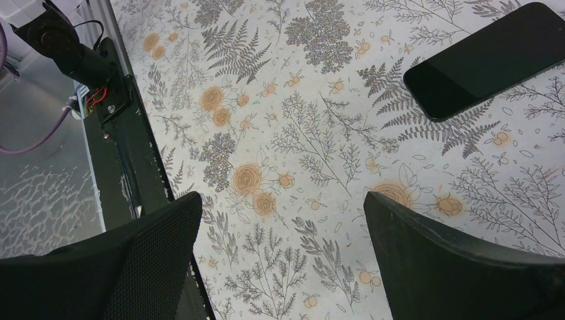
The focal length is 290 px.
tool tip to the phone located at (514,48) along axis = 19.0 centimeters
the phone left or right of hand = right
